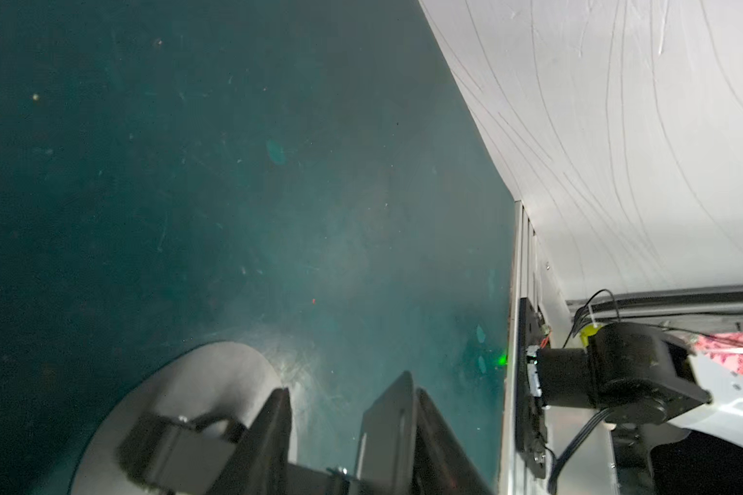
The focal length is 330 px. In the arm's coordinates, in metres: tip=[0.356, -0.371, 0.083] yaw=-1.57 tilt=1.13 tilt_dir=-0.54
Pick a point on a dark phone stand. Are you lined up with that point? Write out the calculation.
Dark phone stand: pixel (198, 462)
Where the gripper would land if lowered vertically: (230, 399)
Offset right in the picture ≈ -0.019 m
Offset up in the picture ≈ -0.016 m
Picture right, in the arm's axes = (cos(yaw), sin(yaw)) = (cos(-1.57), sin(-1.57)) = (0.001, -1.000)
Picture up, in the arm's axes = (-sin(yaw), cos(yaw)) = (1.000, 0.001)
Move = offset right · picture right + offset up · picture up = -0.019 · (0.001, -1.000) + (-0.016) · (1.000, 0.001) = (-0.016, 0.019) m
Target = tip + move = (0.356, -0.371) + (-0.016, 0.019) = (0.340, -0.352) m
Distance to move = √((-0.016)² + 0.019²) = 0.025 m
Lined up (within 0.02 m)? 0.025 ≥ 0.02, so no
